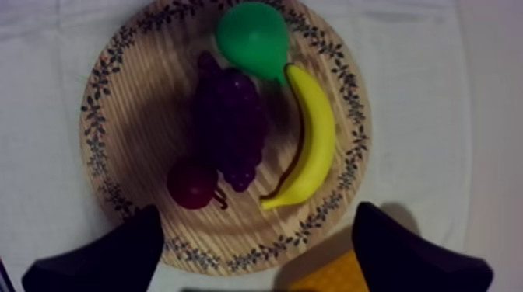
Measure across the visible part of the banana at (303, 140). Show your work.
True size ≈ 12.7 cm
Opposite edges: (291, 204), (315, 80)
Size in the image = √((315 - 291)² + (204 - 80)²) = 126 px
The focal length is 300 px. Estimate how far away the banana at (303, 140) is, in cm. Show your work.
Depth = focal length · true size / size in the image = 300 · 12.7 / 126 = 30.2 cm
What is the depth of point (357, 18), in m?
0.323
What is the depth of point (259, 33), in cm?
23.8
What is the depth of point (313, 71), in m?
0.308
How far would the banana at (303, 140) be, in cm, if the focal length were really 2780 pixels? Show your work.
Depth = focal length · true size / size in the image = 2780 · 12.7 / 126 = 280.2 cm
